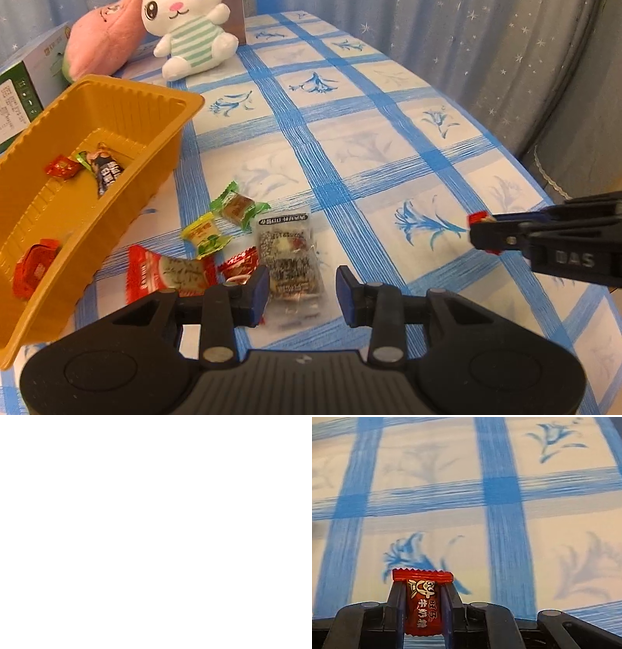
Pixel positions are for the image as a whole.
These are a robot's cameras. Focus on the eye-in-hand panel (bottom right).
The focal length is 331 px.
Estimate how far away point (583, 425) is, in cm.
27.2
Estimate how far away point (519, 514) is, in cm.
23.0
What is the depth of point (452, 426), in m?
0.30
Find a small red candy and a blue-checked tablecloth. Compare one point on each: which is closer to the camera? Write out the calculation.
Small red candy: pixel (423, 606), depth ≈ 12.9 cm
Blue-checked tablecloth: pixel (534, 489), depth ≈ 24.1 cm
Depths: 12.9 < 24.1
Answer: small red candy
